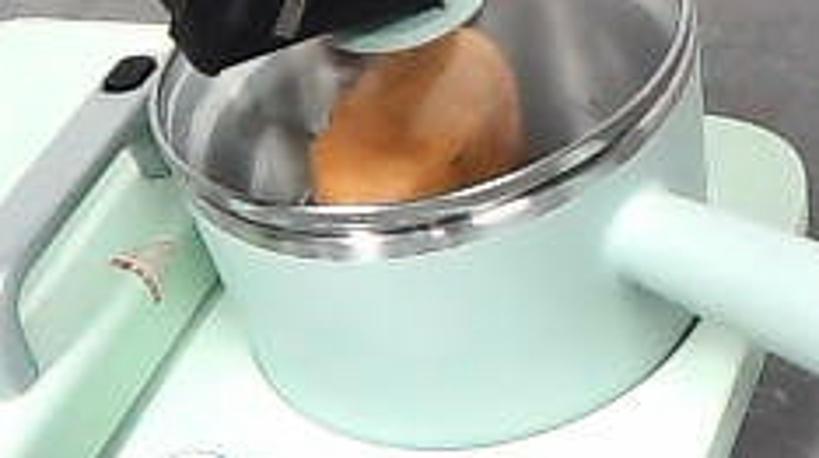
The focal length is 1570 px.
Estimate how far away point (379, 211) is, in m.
0.41
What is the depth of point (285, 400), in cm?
50.4
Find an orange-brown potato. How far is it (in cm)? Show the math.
Position in the image: (425, 127)
Endpoints: (313, 157), (515, 89)
Span in pixels = sqrt((515 - 313)^2 + (157 - 89)^2) = 213 px
Real span ≈ 6.1 cm
Distance = focal length * real span / span in pixels = 1570 * 6.1 / 213 = 45.0 cm
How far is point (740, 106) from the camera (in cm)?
63.0
